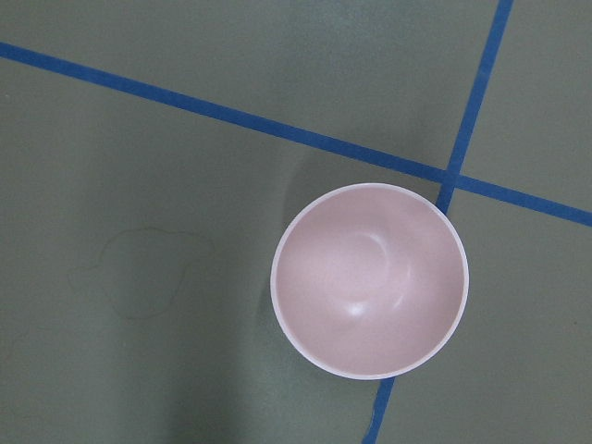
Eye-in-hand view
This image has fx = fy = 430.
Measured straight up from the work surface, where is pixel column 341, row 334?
It's 3.0 cm up.

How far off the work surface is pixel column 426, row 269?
It's 2.9 cm up.

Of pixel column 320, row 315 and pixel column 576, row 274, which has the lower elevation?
Pixel column 576, row 274 is lower.

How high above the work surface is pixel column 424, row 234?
It's 3.7 cm up.

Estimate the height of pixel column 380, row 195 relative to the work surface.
Its height is 4.8 cm.

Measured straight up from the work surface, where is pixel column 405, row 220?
It's 3.3 cm up.

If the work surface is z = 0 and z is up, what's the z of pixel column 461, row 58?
Its height is 0.0 cm.

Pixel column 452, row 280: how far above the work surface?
Its height is 4.8 cm.

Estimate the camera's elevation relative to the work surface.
The camera is at 31.7 cm.

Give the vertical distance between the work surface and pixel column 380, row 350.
It's 4.1 cm up.

